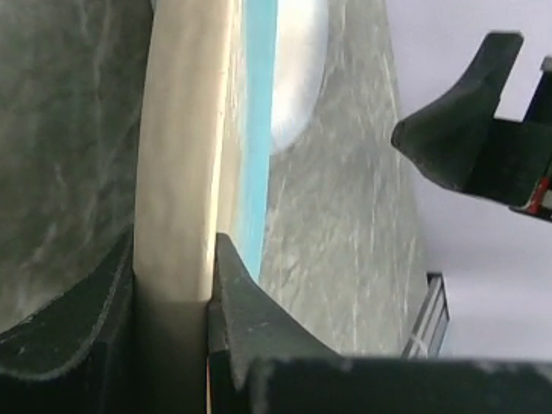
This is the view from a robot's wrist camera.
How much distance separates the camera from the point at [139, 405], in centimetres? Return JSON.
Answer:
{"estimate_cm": 10.6}
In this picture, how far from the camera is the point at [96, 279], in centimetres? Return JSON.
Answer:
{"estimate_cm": 10.3}
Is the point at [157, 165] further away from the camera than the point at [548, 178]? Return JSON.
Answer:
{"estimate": false}
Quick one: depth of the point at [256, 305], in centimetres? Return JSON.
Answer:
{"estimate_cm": 9.6}
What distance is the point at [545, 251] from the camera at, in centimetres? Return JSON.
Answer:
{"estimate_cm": 77.8}
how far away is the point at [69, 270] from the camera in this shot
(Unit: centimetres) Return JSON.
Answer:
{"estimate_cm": 23.9}
